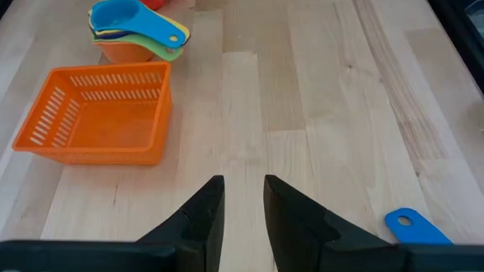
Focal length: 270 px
Tool tip moves 6 inches along its heading. Still short of the orange basket at pixel (96, 122) afterwards?
yes
How far left/right must the TCP travel to sit in line with the orange basket at pixel (96, 122) (inches)?
left by 6.5 inches
